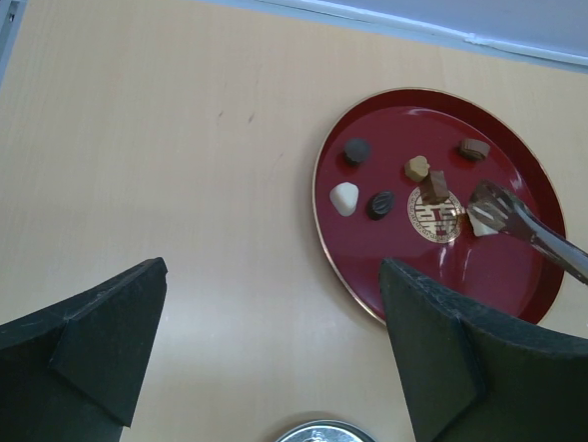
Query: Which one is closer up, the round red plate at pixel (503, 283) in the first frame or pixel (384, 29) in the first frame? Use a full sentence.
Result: Between the round red plate at pixel (503, 283) in the first frame and pixel (384, 29) in the first frame, the lens is nearest to the round red plate at pixel (503, 283) in the first frame.
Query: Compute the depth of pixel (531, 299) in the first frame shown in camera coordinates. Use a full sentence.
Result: The distance between the lens and pixel (531, 299) in the first frame shown is 42.8 centimeters.
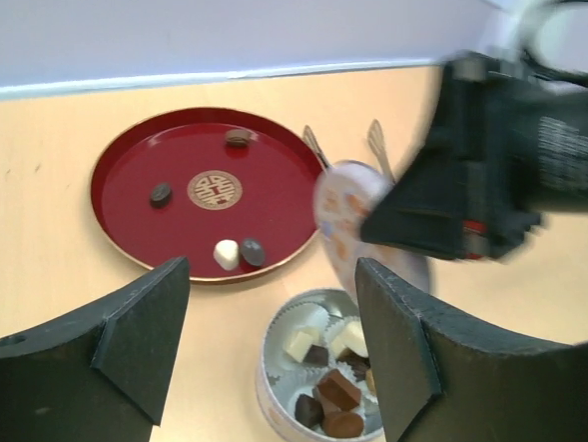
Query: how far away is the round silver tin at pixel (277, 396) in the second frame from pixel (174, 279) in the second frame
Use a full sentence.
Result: Going straight from pixel (174, 279) in the second frame to the round silver tin at pixel (277, 396) in the second frame covers 25.5 centimeters.
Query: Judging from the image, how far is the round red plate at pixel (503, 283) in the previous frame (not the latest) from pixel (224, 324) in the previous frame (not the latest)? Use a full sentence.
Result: Measured in 3D, the distance from the round red plate at pixel (503, 283) in the previous frame (not the latest) to pixel (224, 324) in the previous frame (not the latest) is 30.5 centimeters.
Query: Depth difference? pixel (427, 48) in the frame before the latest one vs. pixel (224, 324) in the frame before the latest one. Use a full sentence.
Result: The difference in camera distance, pixel (427, 48) in the frame before the latest one minus pixel (224, 324) in the frame before the latest one, is 17.7 centimeters.
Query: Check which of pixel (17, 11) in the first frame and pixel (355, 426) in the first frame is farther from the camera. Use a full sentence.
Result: Seen from the camera, of pixel (17, 11) in the first frame and pixel (355, 426) in the first frame the further one is pixel (17, 11) in the first frame.
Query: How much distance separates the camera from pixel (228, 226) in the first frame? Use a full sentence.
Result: Pixel (228, 226) in the first frame appears at a camera distance of 38.3 centimeters.
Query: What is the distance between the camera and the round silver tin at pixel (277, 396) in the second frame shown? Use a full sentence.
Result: Seen from the camera, the round silver tin at pixel (277, 396) in the second frame shown lies at a depth of 34.5 centimeters.
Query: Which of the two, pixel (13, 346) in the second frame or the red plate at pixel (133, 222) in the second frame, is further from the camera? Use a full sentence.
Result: In terms of distance to the camera, between pixel (13, 346) in the second frame and the red plate at pixel (133, 222) in the second frame the larger belongs to the red plate at pixel (133, 222) in the second frame.
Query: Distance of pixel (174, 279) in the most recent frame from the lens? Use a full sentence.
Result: The estimated depth of pixel (174, 279) in the most recent frame from the camera is 13.1 centimeters.
